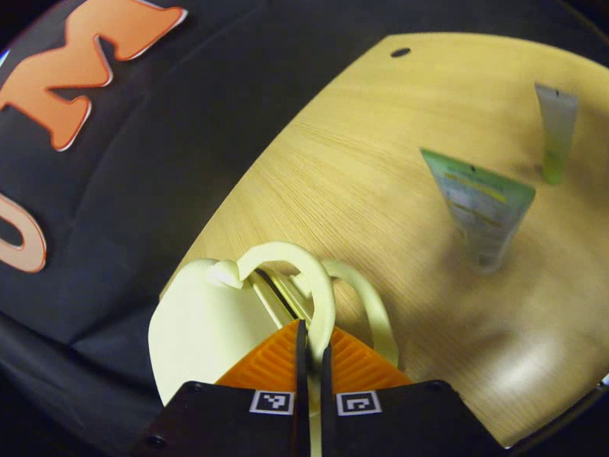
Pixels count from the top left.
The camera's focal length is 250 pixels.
Query: I'm trying to tell which is farther from the camera, the spot at column 245, row 120 or the spot at column 404, row 384.
Result: the spot at column 245, row 120
Query: Camera distance of the spot at column 184, row 142?
Result: ~42.9 cm
Query: Please give distance of the spot at column 404, row 384 from the spot at column 245, row 120.
Result: ~50.7 cm
Query: Guess how far the spot at column 245, row 213 is from the lens.
Result: ~43.6 cm
Query: Quick check: how far is the spot at column 245, row 213 from the spot at column 311, row 77?
Result: ~33.0 cm
Query: Give me the direct distance from the spot at column 137, row 143 to the spot at column 184, row 142.
Result: ~10.1 cm
Query: What distance is the spot at column 177, row 84 from the camera at?
Result: ~32.5 cm
